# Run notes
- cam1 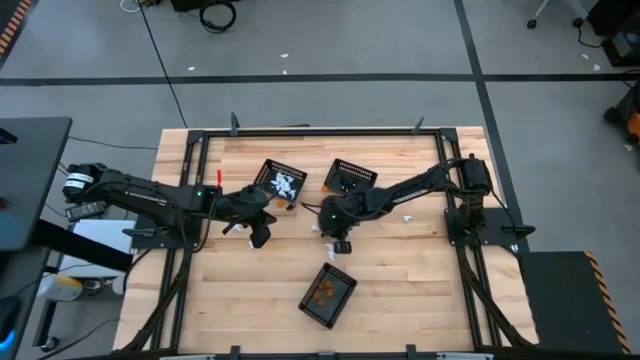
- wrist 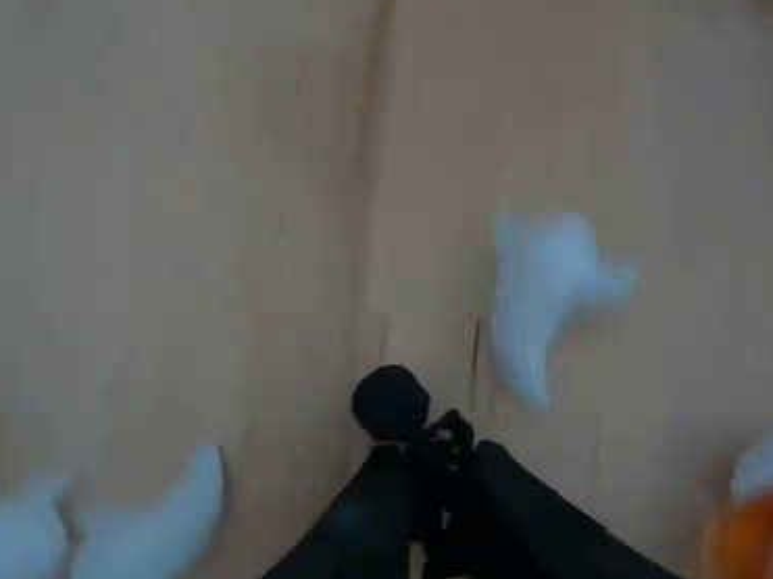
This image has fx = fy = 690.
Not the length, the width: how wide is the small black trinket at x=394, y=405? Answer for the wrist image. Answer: 0.012 meters
